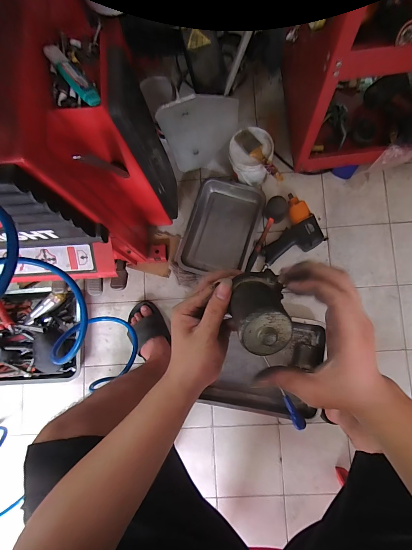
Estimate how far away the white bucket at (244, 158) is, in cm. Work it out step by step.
Opposite edges: (251, 126), (251, 186)
Actual size parallel to the image plane ≈ 18.3 cm
Size in pixels = 186 - 126 = 60 px
Focal length ≈ 270 px
Distance from the camera = focal length × actual size / size in pixels = 270 × 18.3 / 60 = 82.3 cm
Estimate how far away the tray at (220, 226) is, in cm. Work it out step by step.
Opposite edges: (234, 181), (201, 275)
Actual size parallel to the image plane ≈ 31.8 cm
Size in pixels = √((234 - 201)² + (275 - 181)²) = 100 px
Distance from the camera = focal length × actual size / size in pixels = 270 × 31.8 / 100 = 85.9 cm
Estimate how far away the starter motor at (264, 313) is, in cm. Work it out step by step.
Opposite edges: (260, 271), (260, 356)
Actual size parallel to the image plane ≈ 8.2 cm
Size in pixels = 356 - 271 = 85 px
Distance from the camera = focal length × actual size / size in pixels = 270 × 8.2 / 85 = 26.0 cm
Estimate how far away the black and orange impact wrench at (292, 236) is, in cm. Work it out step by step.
Opposite edges: (262, 252), (319, 224)
Actual size parallel to the image plane ≈ 19.7 cm
Size in pixels = √((319 - 262)² + (252 - 224)²) = 64 px
Distance from the camera = focal length × actual size / size in pixels = 270 × 19.7 / 64 = 83.1 cm
